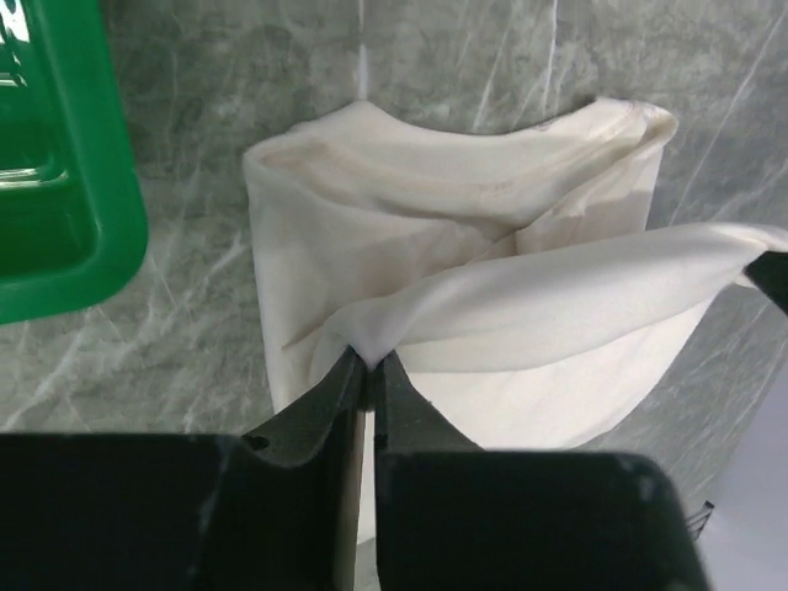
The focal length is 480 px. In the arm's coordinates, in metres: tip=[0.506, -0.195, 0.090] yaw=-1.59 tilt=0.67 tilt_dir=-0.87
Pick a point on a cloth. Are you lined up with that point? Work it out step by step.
Cloth: pixel (360, 273)
Going straight down, the gripper lands at: (294, 277)
Offset right in the picture ≈ 0.030 m
Offset up in the picture ≈ -0.004 m
Picture right, in the arm's axes = (cos(yaw), sin(yaw)) = (cos(-1.59), sin(-1.59)) = (-0.019, -1.000)
Picture up, in the arm's axes = (-sin(yaw), cos(yaw)) = (1.000, -0.019)
Move = offset right × picture right + offset up × picture up = 0.030 × (-0.019, -1.000) + (-0.004) × (1.000, -0.019) = (-0.005, -0.030) m
Target = tip + move = (0.506, -0.195) + (-0.005, -0.030) = (0.501, -0.225) m
Length of the move = √((-0.005)² + (-0.030)²) = 0.030 m
Lined up (within 0.02 m)? 0.030 ≥ 0.02, so no
